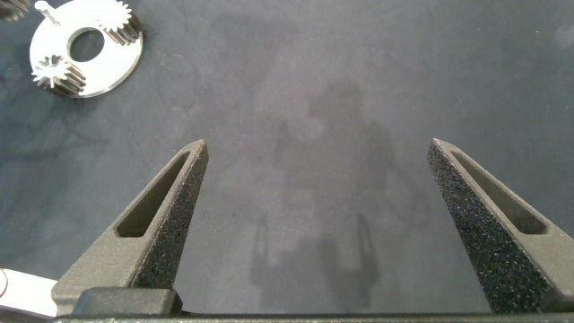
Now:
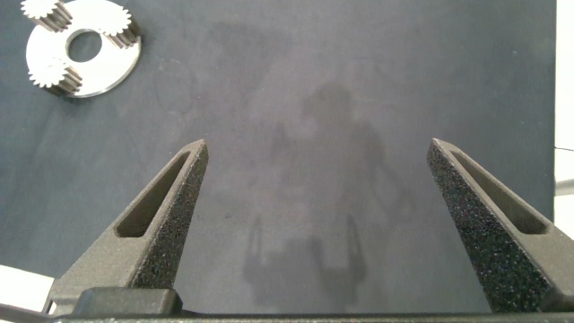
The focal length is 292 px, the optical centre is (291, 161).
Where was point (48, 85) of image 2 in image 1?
[52, 86]
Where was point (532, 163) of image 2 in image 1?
[560, 150]
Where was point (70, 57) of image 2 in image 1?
[72, 57]
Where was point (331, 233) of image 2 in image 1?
[343, 230]
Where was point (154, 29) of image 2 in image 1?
[156, 23]
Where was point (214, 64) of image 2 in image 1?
[217, 57]
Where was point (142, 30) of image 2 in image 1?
[143, 26]
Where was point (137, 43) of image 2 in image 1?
[139, 39]
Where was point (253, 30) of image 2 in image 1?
[256, 20]
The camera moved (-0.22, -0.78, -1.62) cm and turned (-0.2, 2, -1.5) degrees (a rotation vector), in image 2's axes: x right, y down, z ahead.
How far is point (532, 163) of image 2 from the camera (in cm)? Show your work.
Same point in image 1: (560, 150)
Lens distortion: small
Without the rotation = (560, 150) rotated by (0.2, -2, 1.5) degrees = (542, 156)
Shift in x = 542 − 532 = 10 px
Pixels from centre = 542 − 291 = 251 px
Depth = (focal length × move right − pixels from centre × move ahead) / shift = (292 × (-0.22) − 251 × (-1.62)) / 10 = (-64.24 − (-406.62)) / 10 = 342.38 / 10 = 34.2 cm
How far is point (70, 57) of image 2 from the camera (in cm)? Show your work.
Same point in image 1: (72, 57)
Lens distortion: small
Without the rotation = (72, 57) rotated by (0.2, -2, 1.5) degrees = (58, 47)
Shift in x = 58 − 70 = -12 px
Pixels from centre = 58 − 291 = -233 px
Depth = (focal length × move right − pixels from centre × move ahead) / shift = (292 × (-0.22) − (-233) × (-1.62)) / (-12) = (-64.24 − 377.46) / (-12) = -441.7 / (-12) = 36.8 cm
